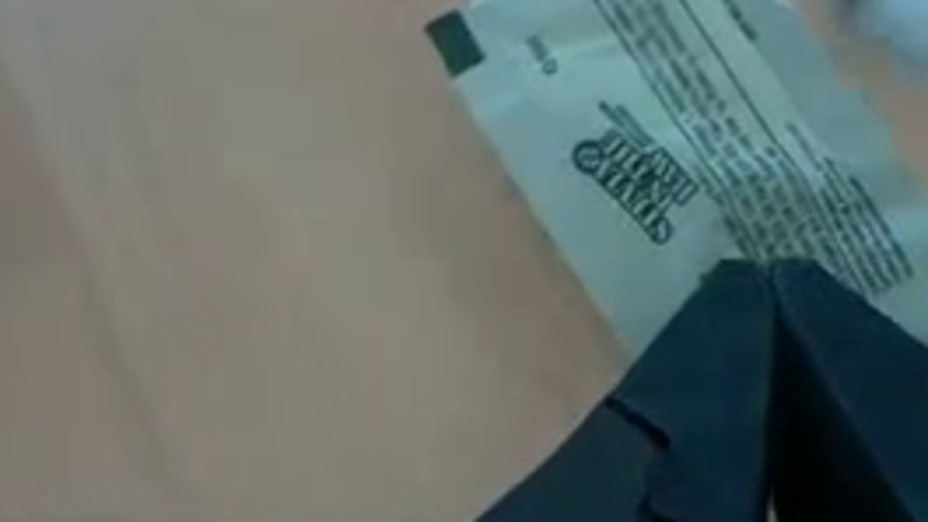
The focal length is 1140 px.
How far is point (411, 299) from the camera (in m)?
0.130
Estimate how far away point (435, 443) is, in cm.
12.3
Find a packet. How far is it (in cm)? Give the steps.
Location: (695, 145)
Edges: (579, 279), (854, 91)
Size in the image = sqrt((854 - 579)^2 + (279 - 91)^2) = 333 px
Actual size ≈ 4.0 cm
Depth = focal length * actual size / size in the image = 1140 * 4.0 / 333 = 13.7 cm
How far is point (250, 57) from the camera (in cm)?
14.5
